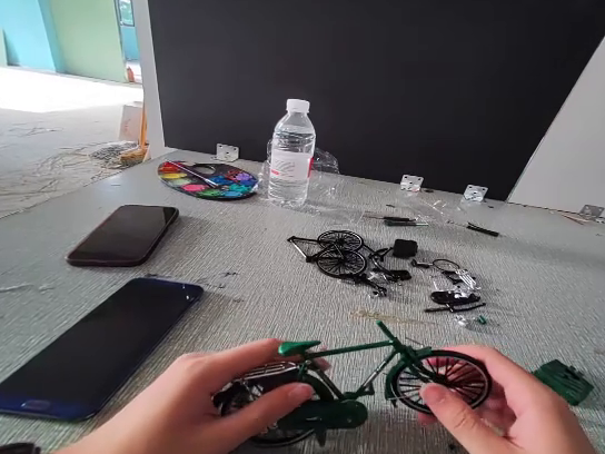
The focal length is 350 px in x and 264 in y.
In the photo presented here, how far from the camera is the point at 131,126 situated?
2.67 metres

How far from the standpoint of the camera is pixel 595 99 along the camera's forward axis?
53.0 cm

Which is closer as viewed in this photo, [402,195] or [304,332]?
[304,332]

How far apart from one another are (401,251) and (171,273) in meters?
0.29

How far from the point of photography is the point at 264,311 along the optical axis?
0.38 meters

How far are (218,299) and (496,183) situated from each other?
650 millimetres

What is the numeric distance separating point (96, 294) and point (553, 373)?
17.82 inches

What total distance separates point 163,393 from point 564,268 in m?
0.56

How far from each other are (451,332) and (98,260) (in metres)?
0.40

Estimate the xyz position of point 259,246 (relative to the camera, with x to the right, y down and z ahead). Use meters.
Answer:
(-0.052, 0.033, 0.492)

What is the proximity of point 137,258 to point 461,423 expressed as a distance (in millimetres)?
389

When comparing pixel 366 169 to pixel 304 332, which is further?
pixel 366 169

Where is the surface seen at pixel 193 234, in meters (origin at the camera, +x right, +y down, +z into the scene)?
(-0.138, 0.010, 0.510)

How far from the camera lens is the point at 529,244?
545 millimetres

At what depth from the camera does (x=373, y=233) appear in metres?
0.53

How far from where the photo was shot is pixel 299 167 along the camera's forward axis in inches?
21.72

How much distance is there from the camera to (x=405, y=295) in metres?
0.41

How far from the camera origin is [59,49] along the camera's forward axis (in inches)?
191.51

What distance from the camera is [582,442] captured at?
179mm

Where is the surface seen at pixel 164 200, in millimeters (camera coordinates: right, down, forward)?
(-200, -57, 578)
